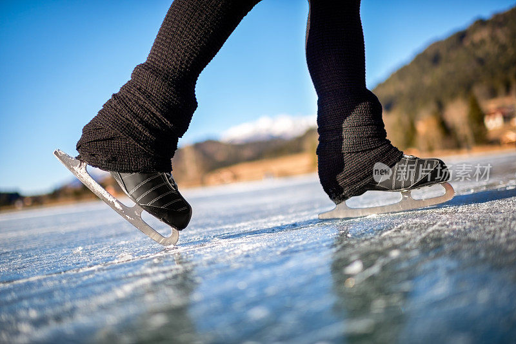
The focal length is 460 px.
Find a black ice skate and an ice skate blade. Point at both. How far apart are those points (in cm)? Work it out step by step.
Black ice skate: pixel (401, 183), depth ≈ 91.5 cm
Ice skate blade: pixel (389, 208), depth ≈ 94.0 cm
Gap in the image plane ≈ 5.3 cm
Depth gap = 94.0 - 91.5 = 2.5 cm
Total distance = sqrt(gap in the image plane^2 + depth gap^2) = sqrt(5.3^2 + 2.5^2) = 5.9 cm
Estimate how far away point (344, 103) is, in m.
0.918
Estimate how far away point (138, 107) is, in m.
0.766
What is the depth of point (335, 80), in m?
0.930
